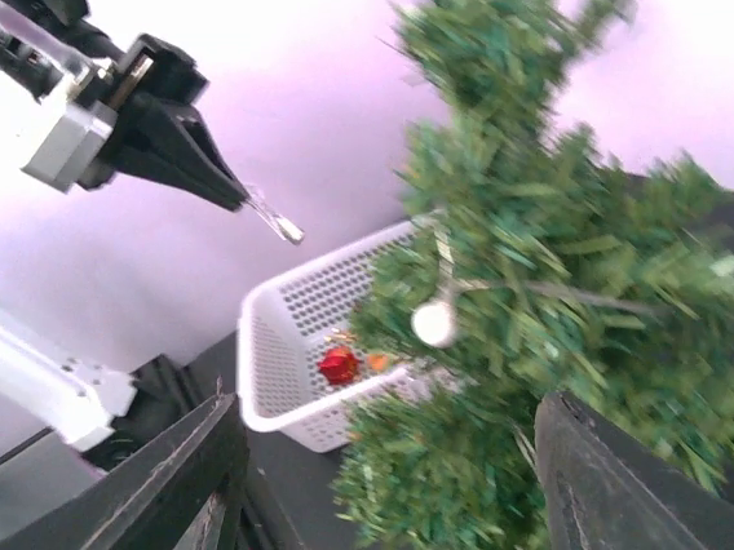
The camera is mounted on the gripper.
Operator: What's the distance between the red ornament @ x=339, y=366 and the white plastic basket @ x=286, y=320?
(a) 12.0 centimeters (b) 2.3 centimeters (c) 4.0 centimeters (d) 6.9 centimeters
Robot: (a)
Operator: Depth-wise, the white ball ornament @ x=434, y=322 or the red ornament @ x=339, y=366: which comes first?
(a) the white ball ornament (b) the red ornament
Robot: (a)
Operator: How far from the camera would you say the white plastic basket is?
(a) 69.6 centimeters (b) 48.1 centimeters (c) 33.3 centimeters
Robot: (a)
